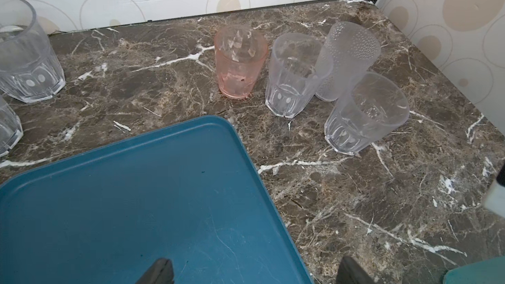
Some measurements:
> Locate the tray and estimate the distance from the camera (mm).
<86, 220>, 244 mm
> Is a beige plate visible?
No
